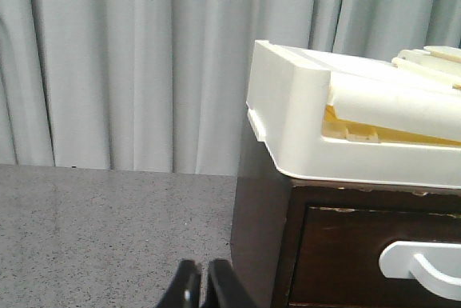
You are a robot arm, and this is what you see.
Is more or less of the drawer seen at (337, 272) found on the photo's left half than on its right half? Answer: less
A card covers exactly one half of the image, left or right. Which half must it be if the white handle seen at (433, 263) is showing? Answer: left
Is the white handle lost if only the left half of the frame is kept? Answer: yes
